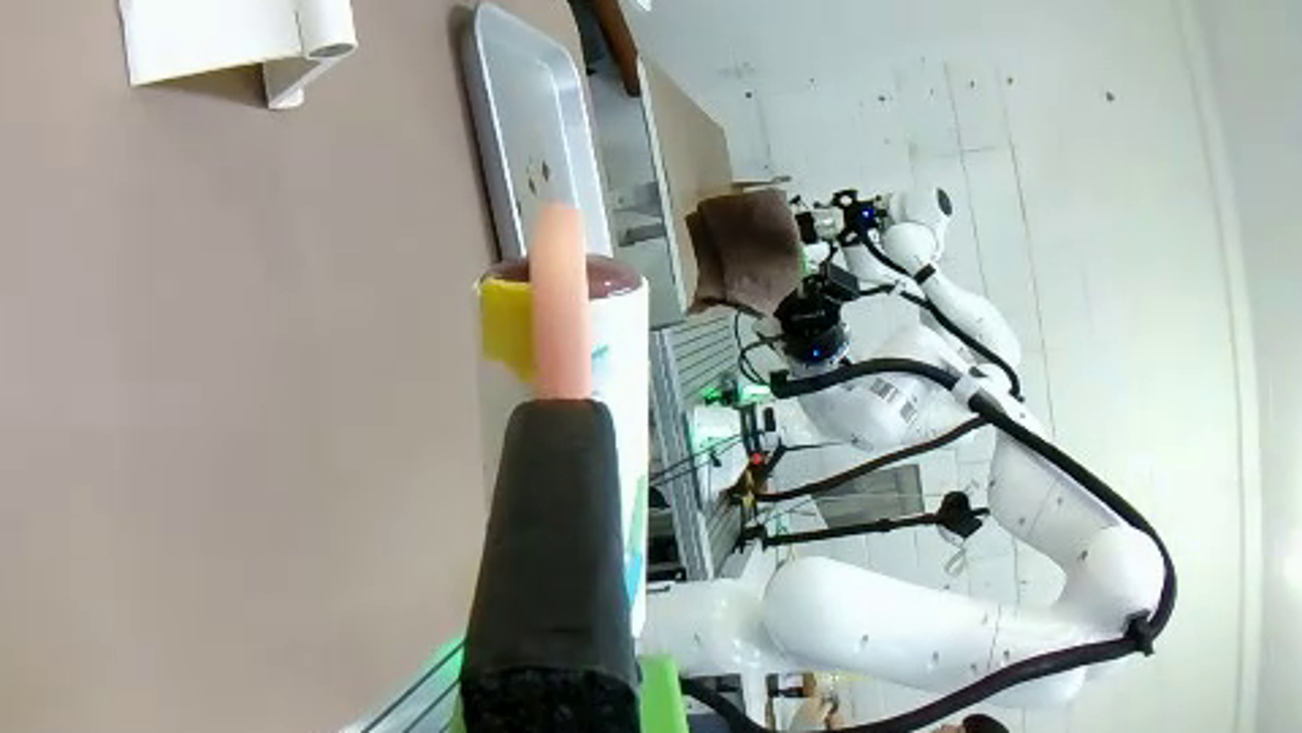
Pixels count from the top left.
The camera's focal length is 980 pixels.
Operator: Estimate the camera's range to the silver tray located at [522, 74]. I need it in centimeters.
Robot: 95.9 cm.
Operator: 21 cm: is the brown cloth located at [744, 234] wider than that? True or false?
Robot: False.
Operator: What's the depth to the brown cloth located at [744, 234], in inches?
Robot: 40.1 in.
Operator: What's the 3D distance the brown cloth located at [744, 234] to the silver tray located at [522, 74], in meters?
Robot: 0.291 m.
